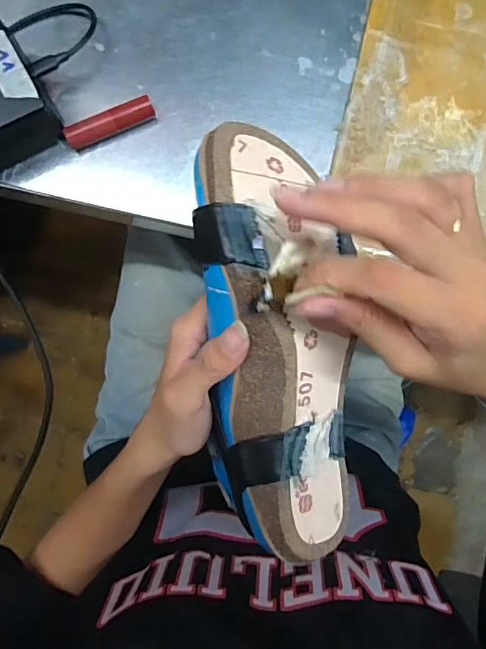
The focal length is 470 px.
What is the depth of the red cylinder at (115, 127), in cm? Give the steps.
Edges: (65, 142), (153, 105)
Real span ≈ 7.1 cm
Apparent span = √((153 − 65)² + (142 − 105)²) = 95 px
Depth = focal length × real span ÷ apparent span = 470 × 7.1 ÷ 95 = 35.1 cm
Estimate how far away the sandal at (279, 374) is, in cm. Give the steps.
Edges: (274, 135), (274, 554)
Real span ≈ 23.8 cm
Apparent span = 554 − 135 = 419 px
Depth = focal length × real span ÷ apparent span = 470 × 23.8 ÷ 419 = 26.7 cm
